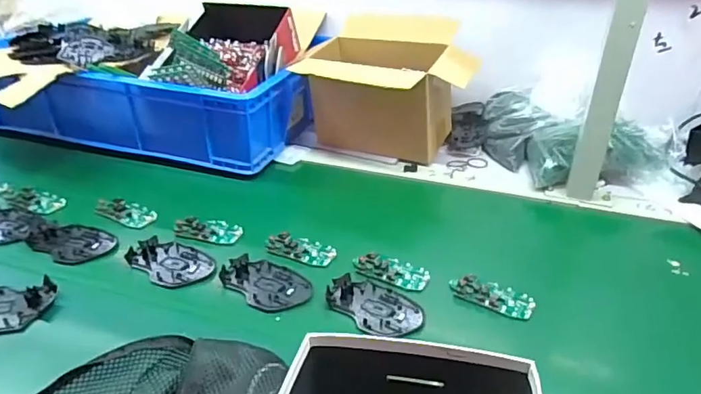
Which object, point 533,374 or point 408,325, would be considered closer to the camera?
point 533,374

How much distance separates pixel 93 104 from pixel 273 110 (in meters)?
0.344

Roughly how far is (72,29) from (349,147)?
58.0 centimetres

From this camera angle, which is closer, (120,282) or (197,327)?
(197,327)

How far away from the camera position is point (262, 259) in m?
0.661

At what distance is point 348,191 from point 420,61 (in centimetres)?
28.0

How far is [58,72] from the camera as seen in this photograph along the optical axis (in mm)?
831

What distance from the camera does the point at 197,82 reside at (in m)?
0.807

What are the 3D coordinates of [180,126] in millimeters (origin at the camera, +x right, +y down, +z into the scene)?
(-281, -117, 852)

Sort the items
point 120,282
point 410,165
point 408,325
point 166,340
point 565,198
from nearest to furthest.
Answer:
1. point 166,340
2. point 408,325
3. point 120,282
4. point 565,198
5. point 410,165

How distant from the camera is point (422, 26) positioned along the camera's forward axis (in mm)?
910

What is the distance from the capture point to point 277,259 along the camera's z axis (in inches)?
26.11

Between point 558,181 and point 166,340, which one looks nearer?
point 166,340

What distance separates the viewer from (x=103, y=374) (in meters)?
0.427

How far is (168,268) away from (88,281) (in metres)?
0.089

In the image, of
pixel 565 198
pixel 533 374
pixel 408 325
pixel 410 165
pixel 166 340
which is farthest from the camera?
pixel 410 165

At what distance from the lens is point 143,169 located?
2.888 ft

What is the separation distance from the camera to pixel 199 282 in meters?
0.631

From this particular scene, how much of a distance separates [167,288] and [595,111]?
0.619m

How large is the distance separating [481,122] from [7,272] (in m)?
0.774

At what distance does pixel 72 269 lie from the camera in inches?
25.24

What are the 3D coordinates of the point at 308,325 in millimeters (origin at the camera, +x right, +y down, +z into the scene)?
(-46, 142, 568)

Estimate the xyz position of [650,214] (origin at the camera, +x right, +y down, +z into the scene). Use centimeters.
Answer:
(45.9, 2.7, 77.0)
